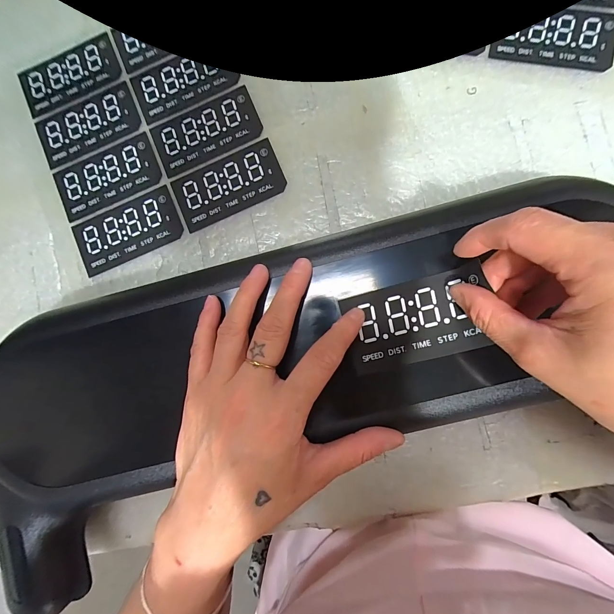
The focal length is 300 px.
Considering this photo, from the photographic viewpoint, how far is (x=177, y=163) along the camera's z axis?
266 mm

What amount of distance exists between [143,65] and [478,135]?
0.297m

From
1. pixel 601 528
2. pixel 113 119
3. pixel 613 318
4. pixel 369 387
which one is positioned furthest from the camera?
pixel 601 528

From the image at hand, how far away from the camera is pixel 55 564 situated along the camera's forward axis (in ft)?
0.669

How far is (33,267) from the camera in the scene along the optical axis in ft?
0.872

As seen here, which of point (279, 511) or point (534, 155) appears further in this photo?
point (534, 155)

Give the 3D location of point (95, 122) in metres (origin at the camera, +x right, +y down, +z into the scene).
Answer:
(-0.190, -0.165, 0.277)

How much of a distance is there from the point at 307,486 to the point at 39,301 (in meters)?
0.279

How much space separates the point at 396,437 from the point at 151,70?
360 mm

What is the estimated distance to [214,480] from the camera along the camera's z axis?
0.501 ft

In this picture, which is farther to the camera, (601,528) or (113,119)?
(601,528)

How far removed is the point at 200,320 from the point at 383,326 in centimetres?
11.4

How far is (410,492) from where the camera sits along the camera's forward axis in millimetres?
228

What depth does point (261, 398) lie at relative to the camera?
15.7cm

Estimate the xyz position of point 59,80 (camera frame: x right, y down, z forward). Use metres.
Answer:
(-0.227, -0.207, 0.283)

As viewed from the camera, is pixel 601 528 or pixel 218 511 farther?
pixel 601 528

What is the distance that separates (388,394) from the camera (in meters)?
0.188

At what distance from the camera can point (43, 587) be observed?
0.200m

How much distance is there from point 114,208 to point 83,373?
143 millimetres

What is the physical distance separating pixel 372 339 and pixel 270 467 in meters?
0.093

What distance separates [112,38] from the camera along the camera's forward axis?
0.929ft

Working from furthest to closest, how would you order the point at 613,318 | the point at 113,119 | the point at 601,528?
the point at 601,528, the point at 113,119, the point at 613,318

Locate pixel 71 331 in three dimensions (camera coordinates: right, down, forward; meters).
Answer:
(-0.159, 0.017, 0.204)
